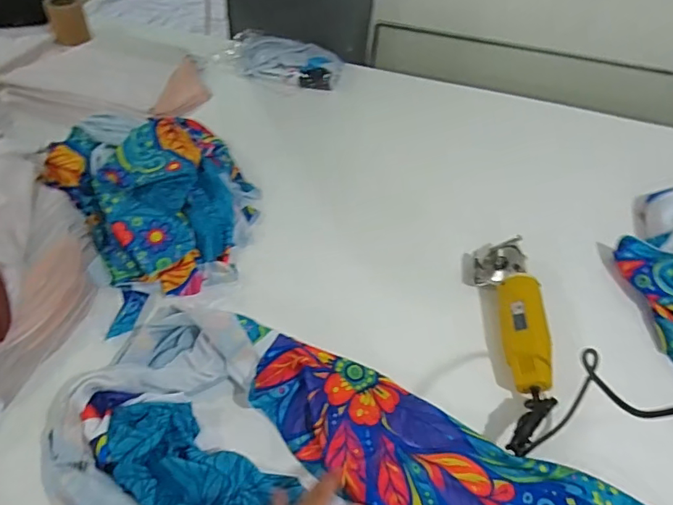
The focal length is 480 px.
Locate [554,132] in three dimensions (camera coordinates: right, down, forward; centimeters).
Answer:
(45.5, -25.0, 100.9)

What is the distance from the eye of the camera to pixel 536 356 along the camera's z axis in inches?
25.67

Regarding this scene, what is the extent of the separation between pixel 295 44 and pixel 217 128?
311 millimetres

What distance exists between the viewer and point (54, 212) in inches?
28.84

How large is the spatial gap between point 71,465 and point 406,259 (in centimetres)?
55.6

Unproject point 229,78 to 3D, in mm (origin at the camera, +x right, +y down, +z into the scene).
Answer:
(-255, -417, 1158)

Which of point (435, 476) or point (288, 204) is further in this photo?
point (288, 204)

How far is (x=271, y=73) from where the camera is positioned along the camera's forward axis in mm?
1152

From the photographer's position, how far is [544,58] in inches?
51.16

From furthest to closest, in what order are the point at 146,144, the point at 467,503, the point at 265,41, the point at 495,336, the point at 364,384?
the point at 265,41 → the point at 146,144 → the point at 495,336 → the point at 364,384 → the point at 467,503

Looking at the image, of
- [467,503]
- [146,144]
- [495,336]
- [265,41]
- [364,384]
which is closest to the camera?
[467,503]

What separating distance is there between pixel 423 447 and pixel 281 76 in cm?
88.5

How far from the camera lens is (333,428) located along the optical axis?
1.996 feet

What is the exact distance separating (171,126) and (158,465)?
597mm

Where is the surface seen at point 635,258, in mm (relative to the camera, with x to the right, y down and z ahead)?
(493, 10, 799)

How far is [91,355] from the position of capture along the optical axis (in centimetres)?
68.4

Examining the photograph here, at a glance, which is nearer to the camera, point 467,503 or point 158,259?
point 467,503

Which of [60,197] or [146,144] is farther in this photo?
[146,144]

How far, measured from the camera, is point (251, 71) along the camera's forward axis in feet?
3.80

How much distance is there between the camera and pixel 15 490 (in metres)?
0.57

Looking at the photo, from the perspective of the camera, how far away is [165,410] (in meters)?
0.60

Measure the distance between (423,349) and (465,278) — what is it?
0.463 ft

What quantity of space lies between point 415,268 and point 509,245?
0.15 meters
